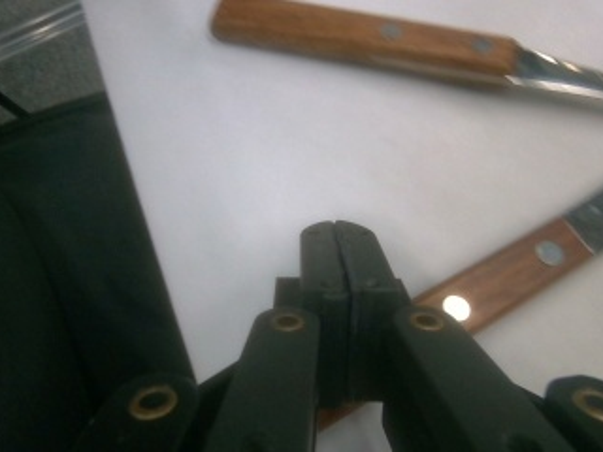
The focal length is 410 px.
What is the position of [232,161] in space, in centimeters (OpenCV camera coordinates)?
(-2.2, -2.1, 12.9)

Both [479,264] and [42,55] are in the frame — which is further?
[42,55]

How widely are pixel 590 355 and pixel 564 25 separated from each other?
10.3 cm

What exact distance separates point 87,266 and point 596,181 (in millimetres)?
182

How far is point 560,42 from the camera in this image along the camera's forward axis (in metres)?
0.130

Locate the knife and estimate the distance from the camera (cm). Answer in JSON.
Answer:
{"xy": [509, 274], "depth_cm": 10.7}

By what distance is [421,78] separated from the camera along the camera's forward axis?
5.16 inches

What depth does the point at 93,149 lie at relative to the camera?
211 mm

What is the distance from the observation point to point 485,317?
0.341ft

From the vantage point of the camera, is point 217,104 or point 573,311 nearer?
point 573,311

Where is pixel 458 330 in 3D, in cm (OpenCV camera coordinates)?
(2.6, 1.7, 6.7)

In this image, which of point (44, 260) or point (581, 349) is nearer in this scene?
point (581, 349)

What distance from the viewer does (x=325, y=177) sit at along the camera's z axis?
123mm

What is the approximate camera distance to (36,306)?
0.488 ft

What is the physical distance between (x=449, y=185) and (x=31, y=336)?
0.487 feet

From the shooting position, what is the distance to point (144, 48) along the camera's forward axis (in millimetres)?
148

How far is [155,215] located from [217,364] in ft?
0.164

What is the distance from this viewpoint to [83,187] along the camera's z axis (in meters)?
0.196
